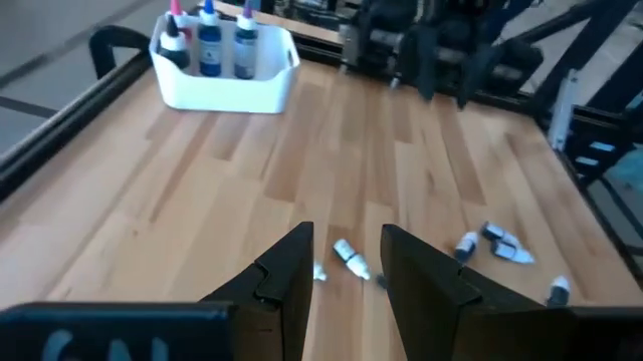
### What's the image-vertical offset of the small bottle near [354, 260] from the gripper's line in the wrist camera?
13 centimeters down

### Am I to the right of the small bottle near [354, 260], meaning I should slide left?
no

### the depth at the small bottle near [354, 260]?
33 centimeters

